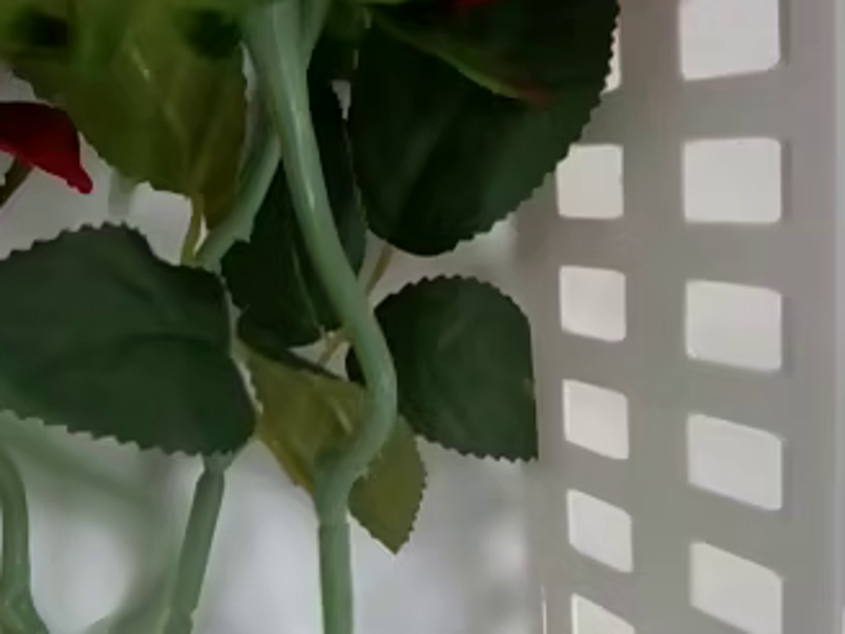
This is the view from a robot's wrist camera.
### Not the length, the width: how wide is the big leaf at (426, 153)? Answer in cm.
Around 3.7 cm across.

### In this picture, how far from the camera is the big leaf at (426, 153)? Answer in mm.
About 194 mm from the camera.

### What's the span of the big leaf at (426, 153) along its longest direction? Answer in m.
I'd say 0.053 m.

